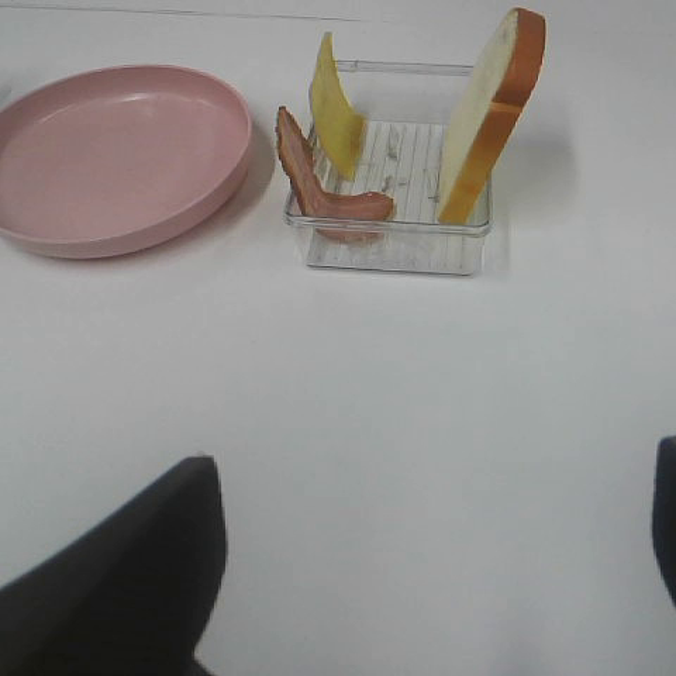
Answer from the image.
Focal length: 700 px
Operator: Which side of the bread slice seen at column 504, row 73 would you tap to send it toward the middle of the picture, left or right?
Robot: Right.
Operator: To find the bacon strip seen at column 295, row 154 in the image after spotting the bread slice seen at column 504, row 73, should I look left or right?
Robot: Left.
